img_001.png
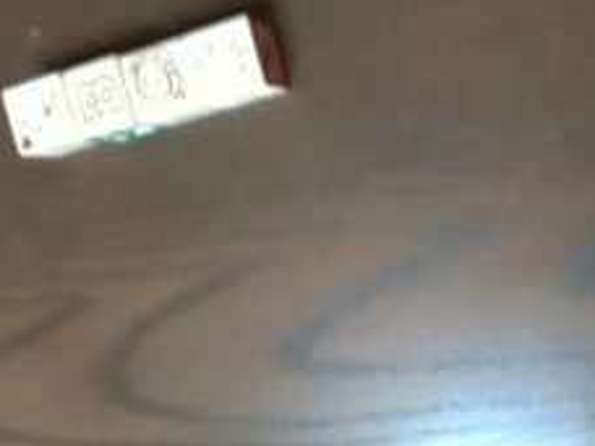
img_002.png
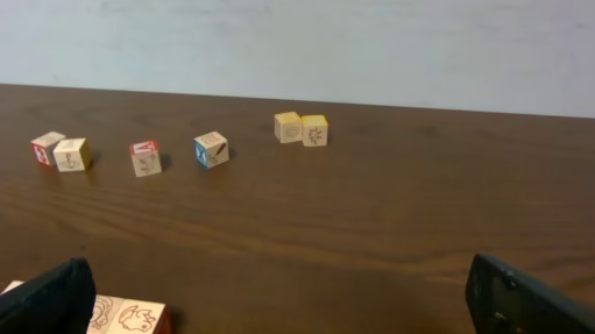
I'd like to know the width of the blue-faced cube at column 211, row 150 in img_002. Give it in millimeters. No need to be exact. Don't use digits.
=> Thirty-eight millimetres.
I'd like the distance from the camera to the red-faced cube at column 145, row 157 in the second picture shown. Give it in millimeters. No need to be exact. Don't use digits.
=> Four hundred twenty-four millimetres.
